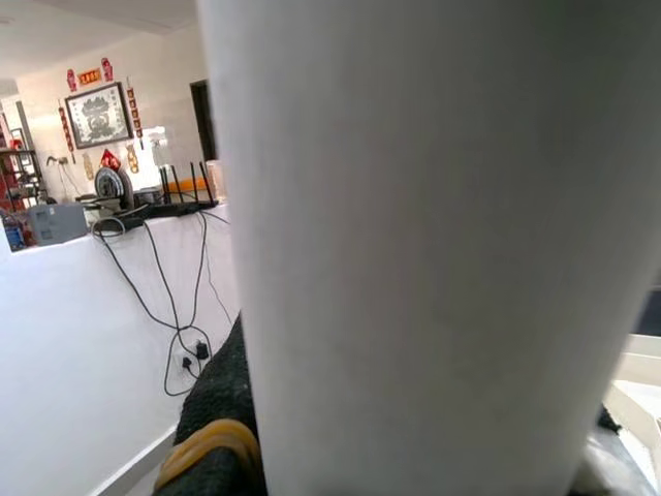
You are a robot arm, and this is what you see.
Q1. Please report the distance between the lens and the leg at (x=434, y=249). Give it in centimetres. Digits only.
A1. 4.7

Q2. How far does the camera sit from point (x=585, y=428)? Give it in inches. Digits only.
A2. 2.4

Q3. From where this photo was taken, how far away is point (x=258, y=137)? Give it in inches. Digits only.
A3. 1.9

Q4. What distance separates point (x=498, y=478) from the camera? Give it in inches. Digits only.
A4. 2.3

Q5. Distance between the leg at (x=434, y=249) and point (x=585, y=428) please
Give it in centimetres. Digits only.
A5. 4.0

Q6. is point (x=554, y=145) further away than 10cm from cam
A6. No.

